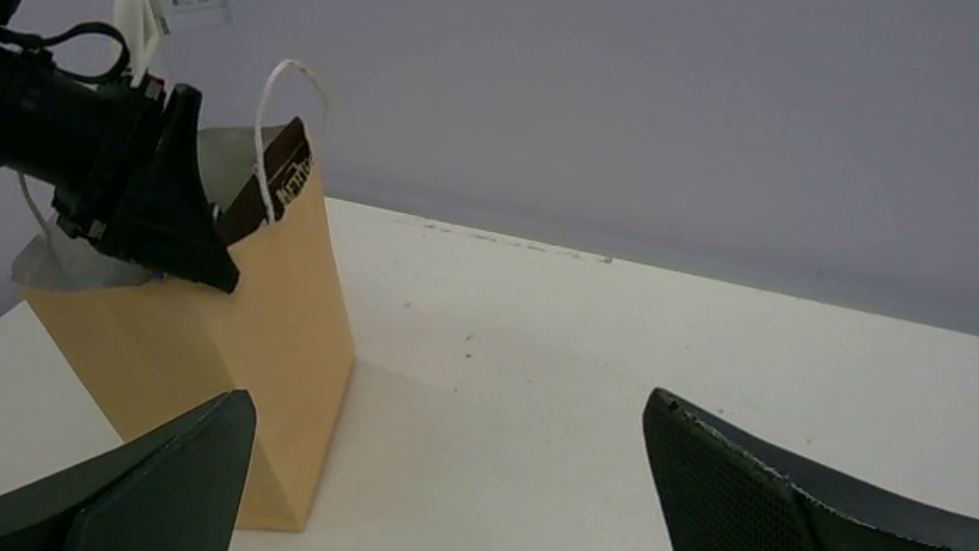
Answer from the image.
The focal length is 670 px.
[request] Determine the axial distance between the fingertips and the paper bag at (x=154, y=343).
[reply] 17.6 centimetres from the fingertips.
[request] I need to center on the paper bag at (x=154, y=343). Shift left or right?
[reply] Left for the paper bag at (x=154, y=343).
